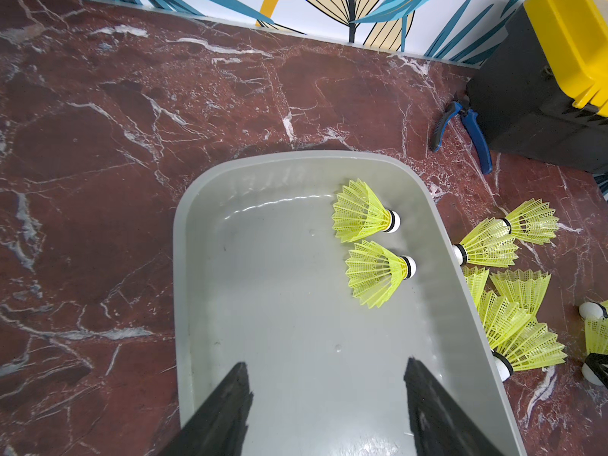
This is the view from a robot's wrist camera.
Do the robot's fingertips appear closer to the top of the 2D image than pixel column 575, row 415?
Yes.

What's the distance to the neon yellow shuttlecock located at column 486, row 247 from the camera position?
Around 0.319 m.

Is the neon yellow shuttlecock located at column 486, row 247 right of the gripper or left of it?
Right.

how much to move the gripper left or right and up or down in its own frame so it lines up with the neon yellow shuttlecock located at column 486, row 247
Right by 0.199 m, down by 0.078 m.

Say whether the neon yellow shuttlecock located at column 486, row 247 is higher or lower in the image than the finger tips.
Higher.

